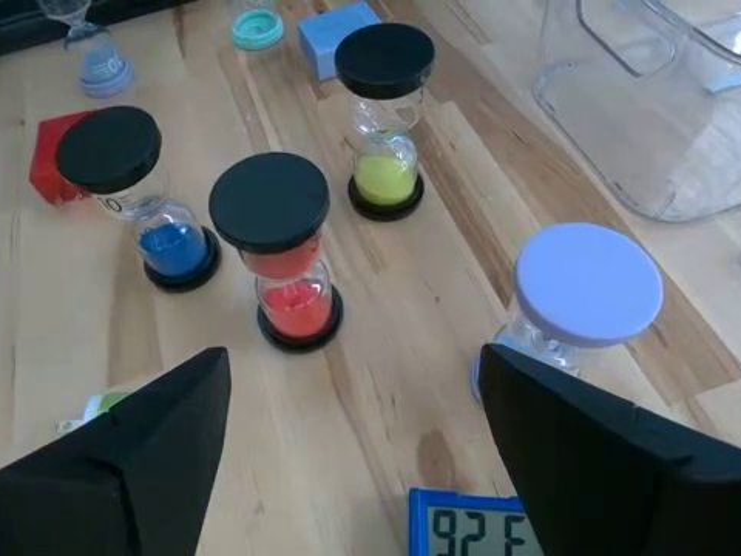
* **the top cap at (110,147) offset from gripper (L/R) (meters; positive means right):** -0.10
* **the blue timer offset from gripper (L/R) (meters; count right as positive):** 0.05
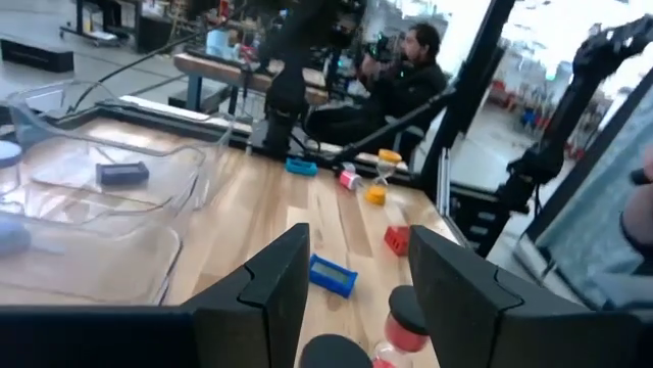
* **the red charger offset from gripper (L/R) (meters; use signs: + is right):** 0.09
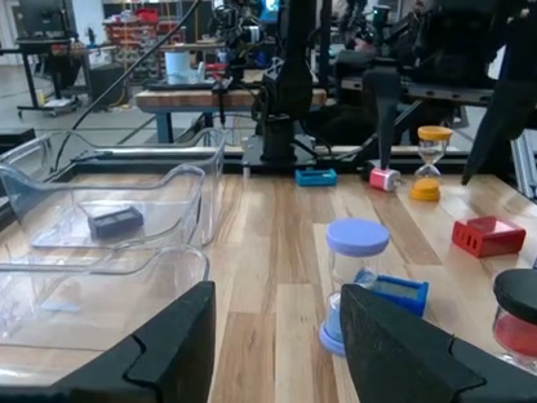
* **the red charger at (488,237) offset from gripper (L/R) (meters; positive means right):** 0.25
